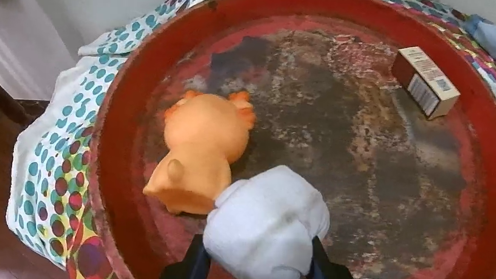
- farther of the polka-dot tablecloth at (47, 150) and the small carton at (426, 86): polka-dot tablecloth
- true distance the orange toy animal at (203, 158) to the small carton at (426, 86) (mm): 181
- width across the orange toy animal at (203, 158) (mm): 45
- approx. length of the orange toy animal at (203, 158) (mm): 72
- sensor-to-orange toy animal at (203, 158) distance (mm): 138
